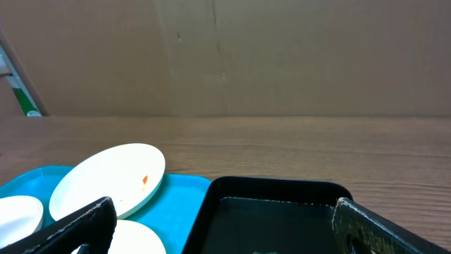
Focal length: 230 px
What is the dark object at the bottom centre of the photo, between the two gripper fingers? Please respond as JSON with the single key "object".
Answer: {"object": "black tray"}
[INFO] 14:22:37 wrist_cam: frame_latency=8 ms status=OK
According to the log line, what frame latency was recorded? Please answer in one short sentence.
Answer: The recorded frame latency was 8 ms.
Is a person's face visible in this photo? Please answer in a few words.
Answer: No, none is visible.
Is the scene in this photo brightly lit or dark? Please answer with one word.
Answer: Bright
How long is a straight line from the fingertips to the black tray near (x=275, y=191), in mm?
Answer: 253 mm.
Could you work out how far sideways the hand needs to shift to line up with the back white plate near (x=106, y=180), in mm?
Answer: Left: 216 mm.
